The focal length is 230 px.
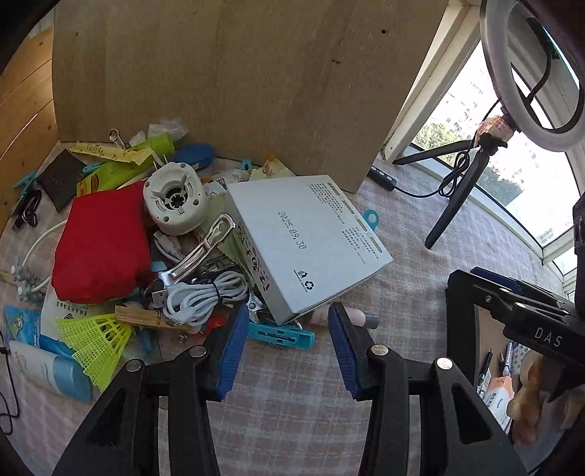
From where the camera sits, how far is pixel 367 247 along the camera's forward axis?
0.196m

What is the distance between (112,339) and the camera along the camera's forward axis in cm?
11.2

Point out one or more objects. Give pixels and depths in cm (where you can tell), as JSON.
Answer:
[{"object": "red pouch", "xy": [98, 249], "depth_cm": 12.7}, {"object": "upright wooden board", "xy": [238, 73], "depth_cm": 17.7}, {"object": "yellow shuttlecock", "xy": [97, 340]}, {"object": "white box", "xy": [307, 245], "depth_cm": 17.3}, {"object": "coiled white cable", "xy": [205, 297]}, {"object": "grey cap", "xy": [372, 322], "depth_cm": 19.8}]

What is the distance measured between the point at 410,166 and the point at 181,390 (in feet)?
1.458

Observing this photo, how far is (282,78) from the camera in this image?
180 millimetres

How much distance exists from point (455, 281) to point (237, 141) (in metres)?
0.329

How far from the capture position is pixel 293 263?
160 mm

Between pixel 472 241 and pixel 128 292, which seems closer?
pixel 128 292

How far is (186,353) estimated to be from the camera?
74mm

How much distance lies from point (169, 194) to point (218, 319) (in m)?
0.113

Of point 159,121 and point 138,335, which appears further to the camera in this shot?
point 159,121

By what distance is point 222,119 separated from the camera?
220 mm

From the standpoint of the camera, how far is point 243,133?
0.764 ft

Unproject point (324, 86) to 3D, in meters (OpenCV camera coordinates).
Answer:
(0.036, -0.163, 0.182)

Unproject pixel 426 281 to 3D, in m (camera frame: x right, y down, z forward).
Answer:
(0.178, 0.043, 0.250)

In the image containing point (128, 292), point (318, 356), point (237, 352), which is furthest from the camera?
point (318, 356)

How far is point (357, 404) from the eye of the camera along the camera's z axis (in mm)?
172

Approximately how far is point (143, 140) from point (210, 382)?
10.96 inches
